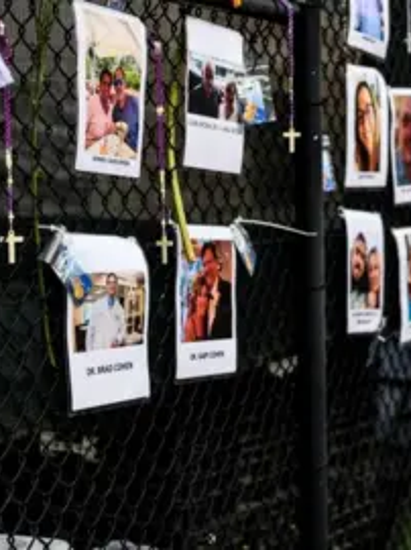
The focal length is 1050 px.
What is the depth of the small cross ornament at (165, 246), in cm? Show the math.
Edge pixels: (166, 226), (165, 265)
Physical size ≈ 9.5 cm
Size in pixels = sqrt((166 - 165)^2 + (265 - 226)^2) = 39 px
Depth = focal length * physical size / size in pixels = 1050 * 9.5 / 39 = 255.8 cm
